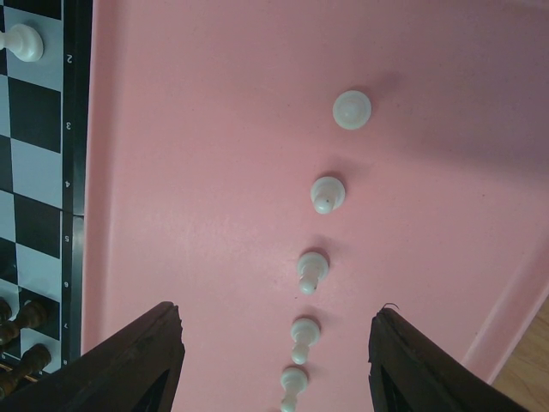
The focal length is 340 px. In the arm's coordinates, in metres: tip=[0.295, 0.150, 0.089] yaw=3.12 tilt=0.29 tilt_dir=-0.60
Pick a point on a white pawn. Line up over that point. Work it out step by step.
White pawn: at (305, 330)
Where the gripper would land: (316, 231)
Offset right in the picture ≈ -0.004 m
Offset up in the picture ≈ -0.056 m
Picture right, in the arm's axes = (cos(yaw), sin(yaw)) = (cos(3.12), sin(3.12)) = (-1.000, 0.022)
Picture up, in the arm's axes = (-sin(yaw), cos(yaw)) = (-0.022, -1.000)
Move = offset right × picture right + offset up × picture up = -0.004 × (-1.000, 0.022) + (-0.056) × (-0.022, -1.000) = (0.005, 0.056) m
Target = tip + move = (0.295, 0.150) + (0.005, 0.056) = (0.300, 0.206) m
Length of the move = √(0.005² + 0.056²) = 0.056 m
Lined up before the move (within 0.02 m)? 0.056 ≥ 0.02, so no
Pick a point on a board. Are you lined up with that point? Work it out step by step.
Board: at (43, 92)
Where the gripper would land: (316, 231)
Offset right in the picture ≈ -0.135 m
Offset up in the picture ≈ 0.065 m
Picture right, in the arm's axes = (cos(yaw), sin(yaw)) = (cos(3.12), sin(3.12)) = (-1.000, 0.022)
Picture up, in the arm's axes = (-sin(yaw), cos(yaw)) = (-0.022, -1.000)
Move = offset right × picture right + offset up × picture up = -0.135 × (-1.000, 0.022) + 0.065 × (-0.022, -1.000) = (0.134, -0.068) m
Target = tip + move = (0.295, 0.150) + (0.134, -0.068) = (0.429, 0.082) m
Length of the move = √(0.134² + (-0.068)²) = 0.150 m
Lined up (within 0.02 m)? 0.150 ≥ 0.02, so no
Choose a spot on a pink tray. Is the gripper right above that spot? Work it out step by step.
Pink tray: at (214, 132)
Where the gripper would land: (316, 231)
Offset right in the picture ≈ -0.051 m
Offset up in the picture ≈ 0.046 m
Picture right, in the arm's axes = (cos(yaw), sin(yaw)) = (cos(3.12), sin(3.12)) = (-1.000, 0.022)
Picture up, in the arm's axes = (-sin(yaw), cos(yaw)) = (-0.022, -1.000)
Move = offset right × picture right + offset up × picture up = -0.051 × (-1.000, 0.022) + 0.046 × (-0.022, -1.000) = (0.050, -0.047) m
Target = tip + move = (0.295, 0.150) + (0.050, -0.047) = (0.345, 0.103) m
Length of the move = √(0.050² + (-0.047)²) = 0.069 m
Lined up (within 0.02 m)? 0.069 ≥ 0.02, so no
